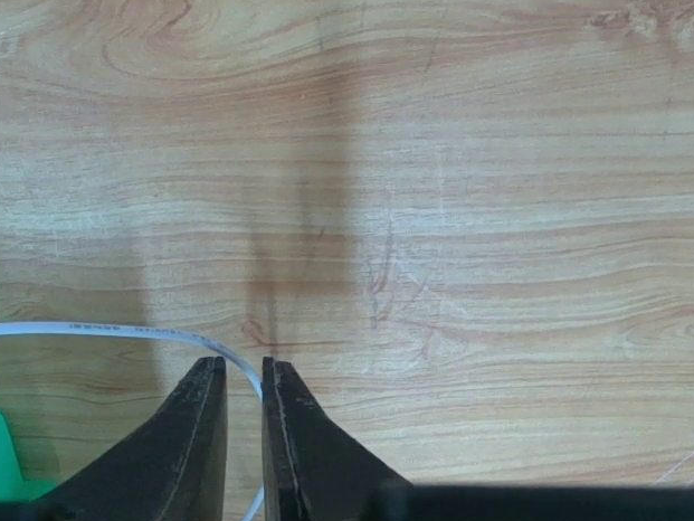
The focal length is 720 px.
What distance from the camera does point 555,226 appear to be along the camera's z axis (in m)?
0.168

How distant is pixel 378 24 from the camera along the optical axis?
0.150 metres

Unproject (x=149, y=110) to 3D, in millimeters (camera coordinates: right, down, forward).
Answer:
(-43, -32, 152)

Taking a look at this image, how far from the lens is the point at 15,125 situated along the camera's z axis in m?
0.150

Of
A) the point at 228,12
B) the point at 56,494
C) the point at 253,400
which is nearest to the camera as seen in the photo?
the point at 56,494

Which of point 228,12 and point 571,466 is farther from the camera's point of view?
point 571,466

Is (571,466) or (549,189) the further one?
(571,466)

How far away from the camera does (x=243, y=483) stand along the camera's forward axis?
7.28 inches

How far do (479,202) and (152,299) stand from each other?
78mm

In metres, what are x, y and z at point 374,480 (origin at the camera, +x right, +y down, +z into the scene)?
(0.003, 0.025, 0.083)

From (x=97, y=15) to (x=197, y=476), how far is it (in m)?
0.104

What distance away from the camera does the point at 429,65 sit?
0.505 ft

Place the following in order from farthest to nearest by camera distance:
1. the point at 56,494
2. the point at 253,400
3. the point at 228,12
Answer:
the point at 253,400
the point at 228,12
the point at 56,494

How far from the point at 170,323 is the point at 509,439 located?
89 mm

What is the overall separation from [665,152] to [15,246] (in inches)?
5.71

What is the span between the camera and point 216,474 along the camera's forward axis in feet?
0.369

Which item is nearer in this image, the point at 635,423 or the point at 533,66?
the point at 533,66

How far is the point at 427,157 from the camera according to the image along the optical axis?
0.160 meters

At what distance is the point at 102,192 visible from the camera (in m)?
0.156

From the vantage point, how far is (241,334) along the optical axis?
17.1 cm

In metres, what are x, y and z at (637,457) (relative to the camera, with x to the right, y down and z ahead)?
(0.072, 0.050, 0.190)
